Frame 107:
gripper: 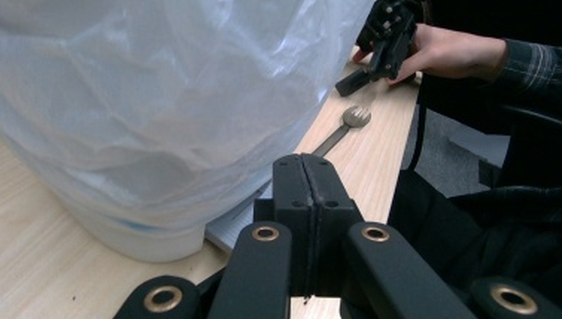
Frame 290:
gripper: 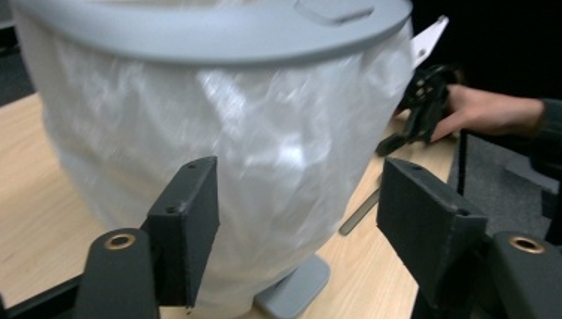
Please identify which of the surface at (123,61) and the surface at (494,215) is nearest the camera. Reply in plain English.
Of the surface at (494,215) and the surface at (123,61), the one nearer the lens is the surface at (123,61).
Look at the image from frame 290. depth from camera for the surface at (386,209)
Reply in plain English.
The range from the camera to the surface at (386,209) is 103 mm.
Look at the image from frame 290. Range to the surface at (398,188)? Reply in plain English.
The image puts the surface at (398,188) at a depth of 94 mm.
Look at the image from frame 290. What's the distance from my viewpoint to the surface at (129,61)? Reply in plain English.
Looking through the camera, the surface at (129,61) is about 109 mm away.
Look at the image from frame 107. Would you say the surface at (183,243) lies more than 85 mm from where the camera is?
yes
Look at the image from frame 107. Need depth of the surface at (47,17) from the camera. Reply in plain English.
From where the picture was taken, the surface at (47,17) is about 88 mm away.
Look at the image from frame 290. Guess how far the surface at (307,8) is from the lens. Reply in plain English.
Measured from the camera, the surface at (307,8) is 136 mm away.
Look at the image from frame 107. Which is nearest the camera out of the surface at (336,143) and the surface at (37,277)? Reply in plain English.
Depth-wise, of the surface at (336,143) and the surface at (37,277), the nearer is the surface at (37,277).
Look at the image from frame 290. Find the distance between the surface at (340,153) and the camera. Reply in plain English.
Looking through the camera, the surface at (340,153) is about 142 mm away.
